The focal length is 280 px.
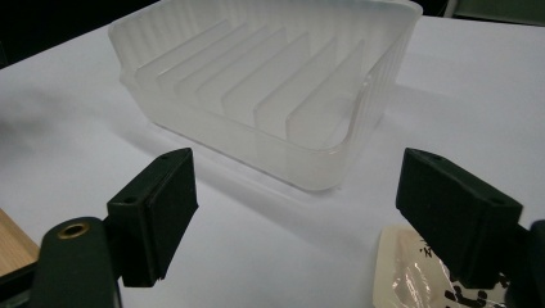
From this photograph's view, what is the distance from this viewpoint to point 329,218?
0.189 meters

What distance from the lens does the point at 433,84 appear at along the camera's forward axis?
0.286m

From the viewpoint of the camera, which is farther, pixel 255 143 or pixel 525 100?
pixel 525 100

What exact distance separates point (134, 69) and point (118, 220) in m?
0.243

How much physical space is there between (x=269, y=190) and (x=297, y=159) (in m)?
0.045

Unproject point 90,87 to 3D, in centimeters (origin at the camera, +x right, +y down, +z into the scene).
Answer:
(-23.3, -8.5, 35.7)

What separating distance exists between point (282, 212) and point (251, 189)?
0.032 metres

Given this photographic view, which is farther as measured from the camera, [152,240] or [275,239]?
[275,239]

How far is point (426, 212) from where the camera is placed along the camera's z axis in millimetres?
86

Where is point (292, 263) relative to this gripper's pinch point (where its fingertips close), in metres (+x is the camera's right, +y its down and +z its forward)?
(0.004, 0.061, 0.058)

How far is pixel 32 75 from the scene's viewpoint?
1.318ft

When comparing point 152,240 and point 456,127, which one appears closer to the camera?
point 152,240

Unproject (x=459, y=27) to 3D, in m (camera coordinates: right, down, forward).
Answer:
(0.250, -0.169, 0.370)

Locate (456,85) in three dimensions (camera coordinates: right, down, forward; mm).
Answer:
(187, -69, 281)

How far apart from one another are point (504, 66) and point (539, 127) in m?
0.104

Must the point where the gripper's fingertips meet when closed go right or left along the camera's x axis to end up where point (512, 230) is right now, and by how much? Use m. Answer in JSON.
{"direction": "right", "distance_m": 0.049}

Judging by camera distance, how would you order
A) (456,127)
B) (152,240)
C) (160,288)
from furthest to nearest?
1. (456,127)
2. (160,288)
3. (152,240)

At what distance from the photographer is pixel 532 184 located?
0.629ft

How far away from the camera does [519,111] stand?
245 millimetres

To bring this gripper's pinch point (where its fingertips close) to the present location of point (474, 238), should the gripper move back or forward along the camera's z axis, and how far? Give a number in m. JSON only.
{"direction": "back", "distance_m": 0.044}

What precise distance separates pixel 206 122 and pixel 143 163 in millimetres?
77

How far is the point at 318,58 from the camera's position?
231mm

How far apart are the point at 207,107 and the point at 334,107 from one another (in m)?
0.103

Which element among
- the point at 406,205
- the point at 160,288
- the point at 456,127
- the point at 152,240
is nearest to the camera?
the point at 152,240

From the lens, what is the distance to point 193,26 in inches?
12.09

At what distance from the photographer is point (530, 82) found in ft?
0.893

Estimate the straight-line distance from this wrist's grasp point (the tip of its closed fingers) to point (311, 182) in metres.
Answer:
0.081
